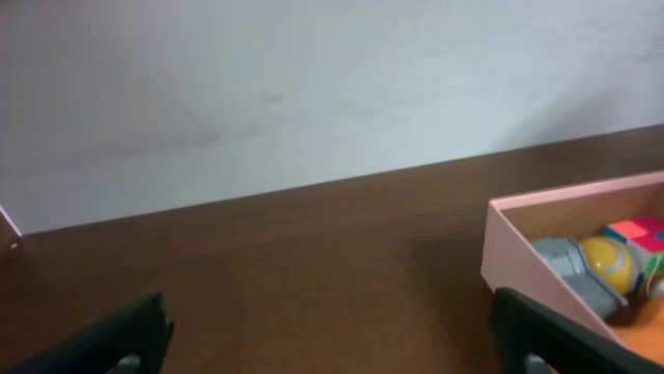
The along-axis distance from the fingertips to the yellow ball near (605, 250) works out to 18.9 centimeters.
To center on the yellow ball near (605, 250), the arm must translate right.
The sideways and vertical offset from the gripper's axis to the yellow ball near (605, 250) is 26.0 centimeters to the right and 12.2 centimeters down.
